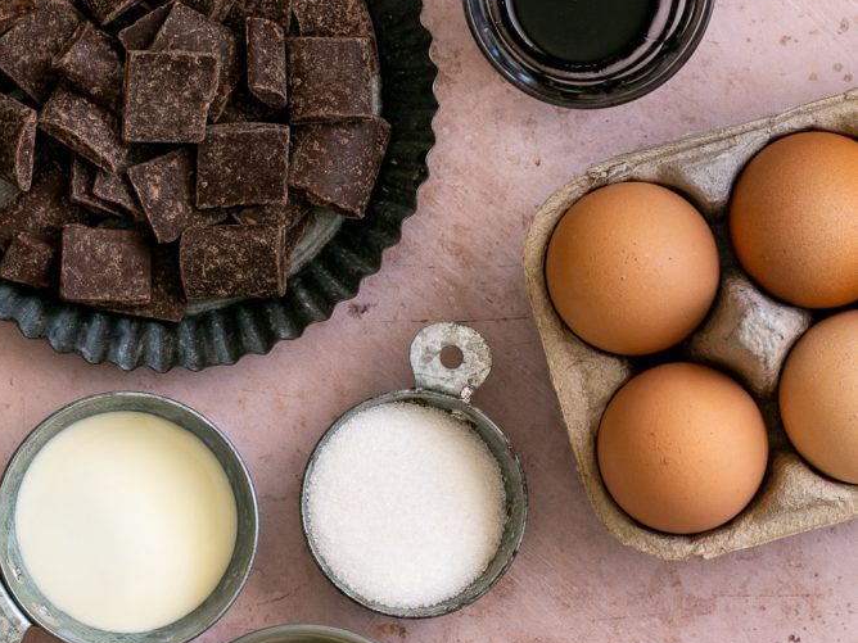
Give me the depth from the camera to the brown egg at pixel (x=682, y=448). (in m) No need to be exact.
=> 0.46 m
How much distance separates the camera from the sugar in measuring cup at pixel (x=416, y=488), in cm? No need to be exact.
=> 50 cm
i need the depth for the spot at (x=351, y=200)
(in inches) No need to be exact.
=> 20 in
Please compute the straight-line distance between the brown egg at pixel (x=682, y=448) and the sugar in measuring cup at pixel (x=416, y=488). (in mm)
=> 77 mm
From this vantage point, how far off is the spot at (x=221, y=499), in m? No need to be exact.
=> 0.51 m
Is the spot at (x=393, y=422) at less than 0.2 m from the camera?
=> no
